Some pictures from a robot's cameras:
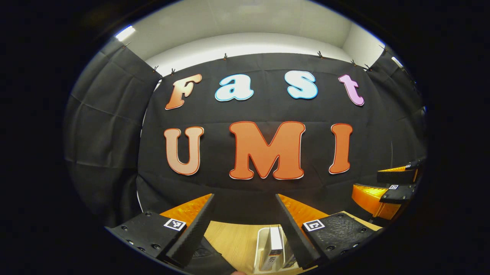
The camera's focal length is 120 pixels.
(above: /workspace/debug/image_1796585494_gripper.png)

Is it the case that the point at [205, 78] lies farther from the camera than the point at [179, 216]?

Yes

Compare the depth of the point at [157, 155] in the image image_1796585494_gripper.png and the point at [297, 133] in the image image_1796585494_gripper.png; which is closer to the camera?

point at [297, 133] in the image image_1796585494_gripper.png

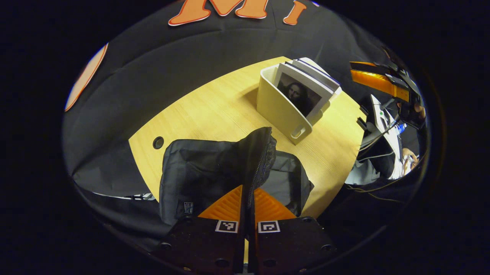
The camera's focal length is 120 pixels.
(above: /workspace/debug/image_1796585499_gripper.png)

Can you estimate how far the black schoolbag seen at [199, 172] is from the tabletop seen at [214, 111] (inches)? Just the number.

11.1

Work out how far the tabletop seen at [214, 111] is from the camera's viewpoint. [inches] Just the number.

18.7

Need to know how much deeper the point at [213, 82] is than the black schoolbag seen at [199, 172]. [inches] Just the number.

8.7

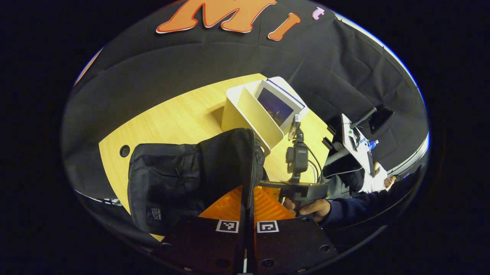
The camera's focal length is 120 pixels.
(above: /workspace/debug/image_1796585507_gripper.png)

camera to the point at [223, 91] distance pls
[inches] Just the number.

24.5

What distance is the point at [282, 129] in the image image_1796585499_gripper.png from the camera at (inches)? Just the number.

16.6

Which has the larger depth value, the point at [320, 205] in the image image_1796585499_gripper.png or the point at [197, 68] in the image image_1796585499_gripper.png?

point at [197, 68] in the image image_1796585499_gripper.png

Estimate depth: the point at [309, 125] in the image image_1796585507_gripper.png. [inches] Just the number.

28.3

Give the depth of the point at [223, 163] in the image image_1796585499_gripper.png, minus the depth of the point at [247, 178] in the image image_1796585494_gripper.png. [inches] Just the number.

-10.5

